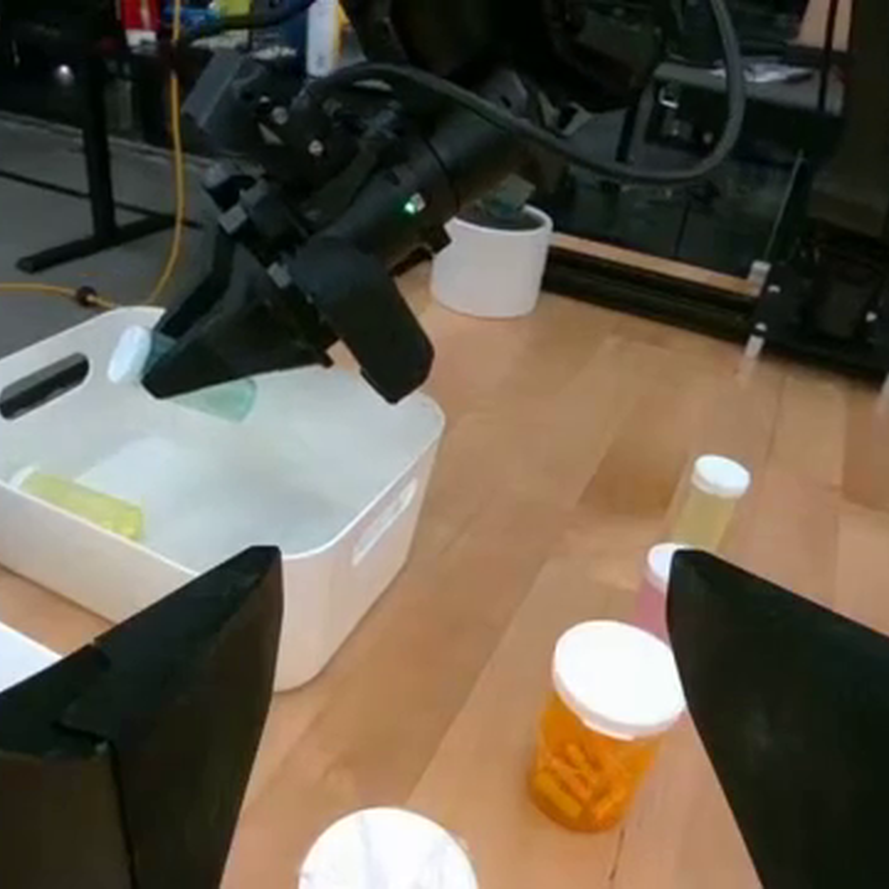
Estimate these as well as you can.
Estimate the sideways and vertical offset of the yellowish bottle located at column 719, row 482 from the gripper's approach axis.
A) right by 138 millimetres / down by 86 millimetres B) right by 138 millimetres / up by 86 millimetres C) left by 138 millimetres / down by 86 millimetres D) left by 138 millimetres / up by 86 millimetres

A

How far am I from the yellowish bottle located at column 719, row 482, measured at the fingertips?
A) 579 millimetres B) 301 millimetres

B

